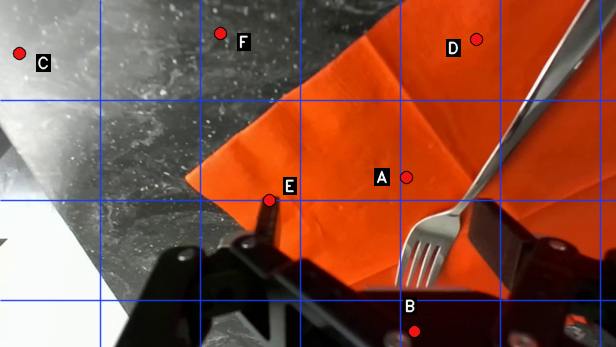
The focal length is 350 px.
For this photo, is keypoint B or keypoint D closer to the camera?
keypoint B
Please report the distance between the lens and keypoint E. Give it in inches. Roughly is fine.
approx. 6 inches
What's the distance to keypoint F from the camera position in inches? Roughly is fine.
approx. 6 inches
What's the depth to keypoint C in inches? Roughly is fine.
approx. 6 inches
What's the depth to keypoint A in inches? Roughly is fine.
approx. 7 inches
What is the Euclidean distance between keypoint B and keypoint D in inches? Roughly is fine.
approx. 5 inches
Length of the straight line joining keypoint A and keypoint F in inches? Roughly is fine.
approx. 4 inches
